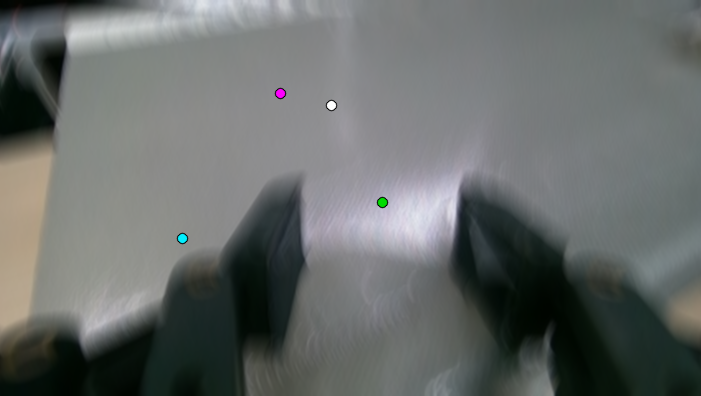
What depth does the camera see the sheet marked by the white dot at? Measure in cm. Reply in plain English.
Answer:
Close to 22.9 cm.
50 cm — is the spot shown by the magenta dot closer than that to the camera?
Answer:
yes
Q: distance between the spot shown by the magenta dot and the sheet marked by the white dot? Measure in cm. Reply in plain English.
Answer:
I get 3.8 cm.
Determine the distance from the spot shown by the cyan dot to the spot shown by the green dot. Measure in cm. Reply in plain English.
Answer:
roughly 9.0 cm
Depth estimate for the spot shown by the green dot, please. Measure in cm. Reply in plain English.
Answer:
Close to 16.9 cm.
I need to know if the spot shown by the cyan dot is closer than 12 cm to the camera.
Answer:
no
